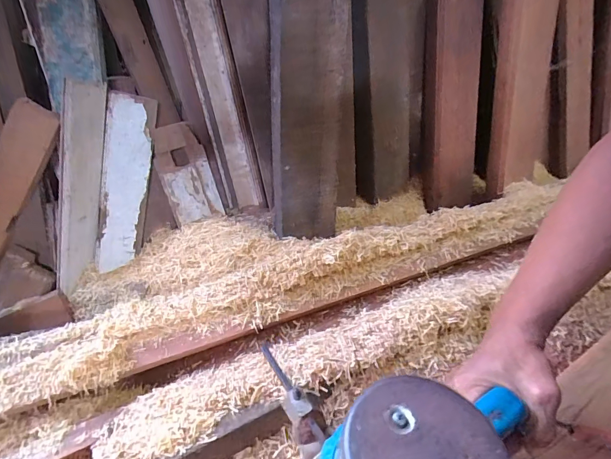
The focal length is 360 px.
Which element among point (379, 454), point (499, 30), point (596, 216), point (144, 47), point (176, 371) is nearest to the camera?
point (379, 454)

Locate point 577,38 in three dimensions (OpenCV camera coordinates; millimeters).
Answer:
(856, -607, 1211)

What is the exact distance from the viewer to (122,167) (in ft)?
2.794

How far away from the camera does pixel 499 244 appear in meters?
1.031

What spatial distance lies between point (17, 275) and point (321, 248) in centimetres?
74.7

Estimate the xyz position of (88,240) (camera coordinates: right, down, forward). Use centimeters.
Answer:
(-53.8, 2.7, 85.3)

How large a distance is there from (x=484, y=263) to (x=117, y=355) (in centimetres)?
92.3

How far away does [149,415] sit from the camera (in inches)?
23.95

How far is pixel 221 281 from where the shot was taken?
80.0 cm

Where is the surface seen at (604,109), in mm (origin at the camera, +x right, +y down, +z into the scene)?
(1073, -433, 1388)

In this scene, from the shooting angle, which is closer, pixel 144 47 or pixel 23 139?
pixel 23 139

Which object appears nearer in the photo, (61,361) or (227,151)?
(61,361)

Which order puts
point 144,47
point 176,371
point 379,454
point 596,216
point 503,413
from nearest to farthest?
point 379,454
point 503,413
point 596,216
point 176,371
point 144,47

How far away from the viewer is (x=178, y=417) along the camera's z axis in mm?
597

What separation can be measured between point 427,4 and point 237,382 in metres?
1.072

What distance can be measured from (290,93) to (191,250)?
0.441 m

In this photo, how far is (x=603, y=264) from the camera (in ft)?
1.332

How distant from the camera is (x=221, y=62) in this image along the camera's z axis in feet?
2.796

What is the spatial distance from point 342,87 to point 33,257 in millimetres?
854

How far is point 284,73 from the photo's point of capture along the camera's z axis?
75.3cm

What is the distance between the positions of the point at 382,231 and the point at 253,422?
545 mm

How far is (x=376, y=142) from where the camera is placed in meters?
1.087

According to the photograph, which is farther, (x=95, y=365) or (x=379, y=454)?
(x=95, y=365)
